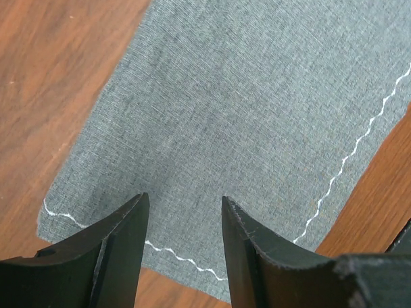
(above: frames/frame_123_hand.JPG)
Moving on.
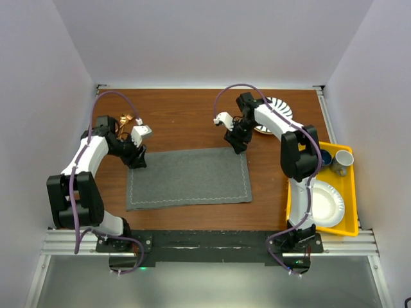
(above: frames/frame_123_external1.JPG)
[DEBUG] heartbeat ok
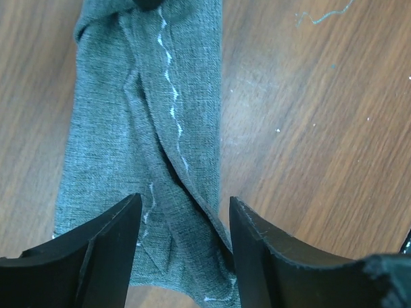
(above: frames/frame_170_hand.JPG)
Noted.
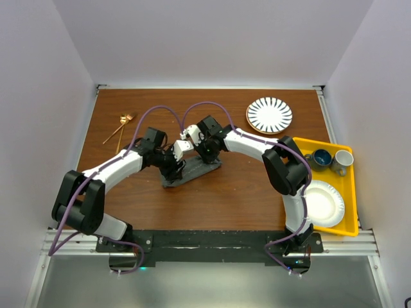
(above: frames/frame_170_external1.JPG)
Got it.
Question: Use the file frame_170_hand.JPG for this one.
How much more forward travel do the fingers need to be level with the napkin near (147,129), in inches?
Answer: 1.7 inches in the pointing direction.

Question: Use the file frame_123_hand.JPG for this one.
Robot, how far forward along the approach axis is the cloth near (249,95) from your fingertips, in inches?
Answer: Something like 4.3 inches.

